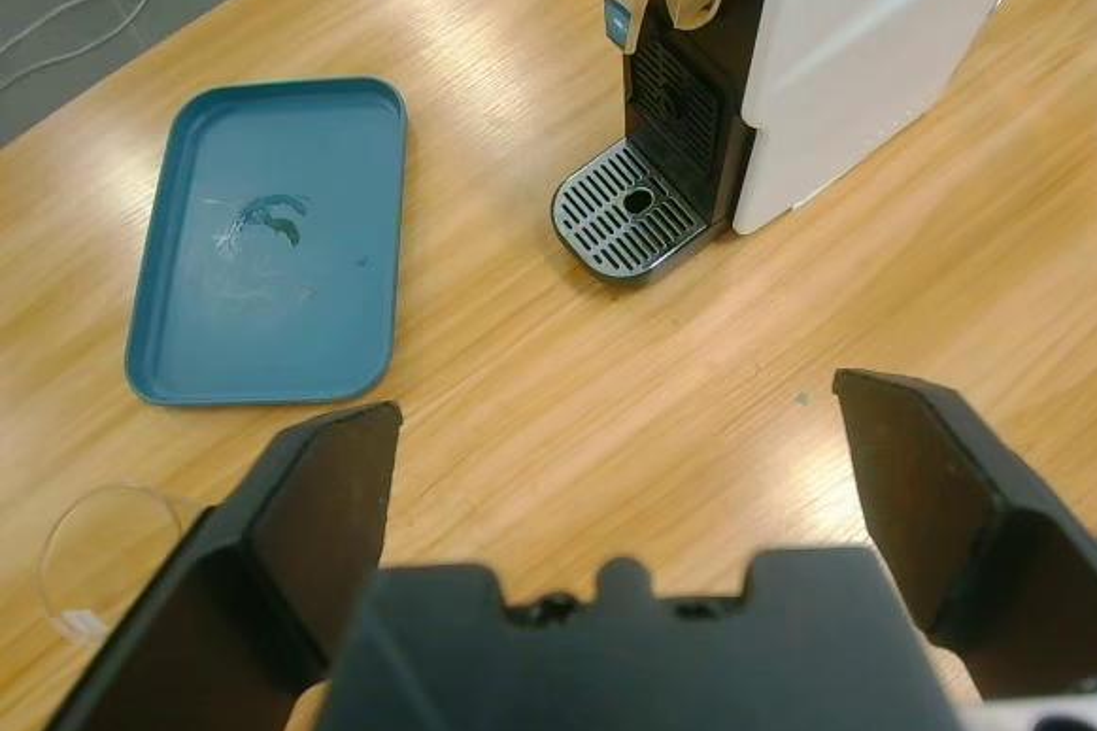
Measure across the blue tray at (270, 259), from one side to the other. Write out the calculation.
Physical size ≈ 17.1 cm
Edges: (147, 233), (398, 249)
Size in pixels = sqrt((398 - 147)^2 + (249 - 233)^2) = 252 px
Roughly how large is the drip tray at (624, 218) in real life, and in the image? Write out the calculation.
Physical size ≈ 8.2 cm
Edges: (578, 170), (662, 263)
Size in pixels = sqrt((662 - 578)^2 + (263 - 170)^2) = 125 px
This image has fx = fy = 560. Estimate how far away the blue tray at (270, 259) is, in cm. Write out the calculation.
Depth = focal length * physical size / size in pixels = 560 * 17.1 / 252 = 38.0 cm
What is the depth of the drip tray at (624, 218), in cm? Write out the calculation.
Depth = focal length * physical size / size in pixels = 560 * 8.2 / 125 = 36.7 cm
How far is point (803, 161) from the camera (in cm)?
32.2
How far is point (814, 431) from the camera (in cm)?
33.9
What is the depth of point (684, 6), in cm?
22.1
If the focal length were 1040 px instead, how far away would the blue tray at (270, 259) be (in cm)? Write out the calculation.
Depth = focal length * physical size / size in pixels = 1040 * 17.1 / 252 = 70.6 cm
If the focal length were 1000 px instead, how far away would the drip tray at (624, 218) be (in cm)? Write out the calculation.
Depth = focal length * physical size / size in pixels = 1000 * 8.2 / 125 = 65.6 cm
